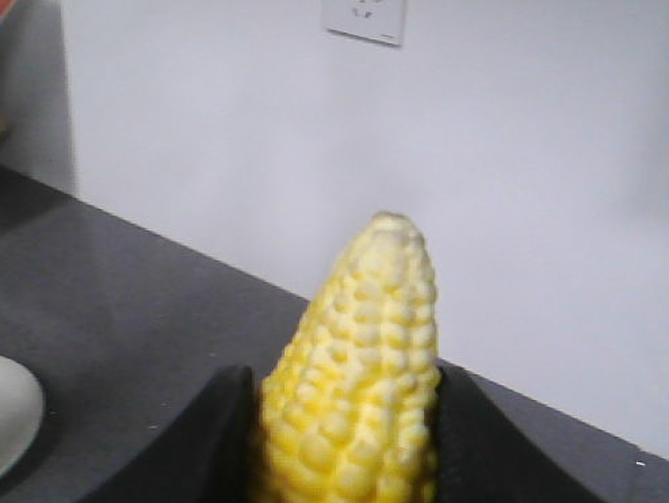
Could you tell me how far apart pixel (584, 159) and pixel (604, 473) really are in centimeters? Digits only. -> 31.5
Could you tell me how far apart pixel (477, 275) and pixel (467, 175) really are in centimeters? Digits only. -> 11.8
Could you tell me how far apart pixel (155, 102) and pixel (46, 311) really are in centimeters? Digits only. -> 29.9
Under 100 centimetres from the camera, pixel (467, 175)? -> Yes.
What's the range from the camera to pixel (584, 159) in centimeters? Digits only. -> 62.1
What's the camera's distance to pixel (155, 102) in centimeters? Digits only. -> 88.2
As seen in the photo, which lies farther from the camera: pixel (266, 197) or pixel (477, 275)? -> pixel (266, 197)
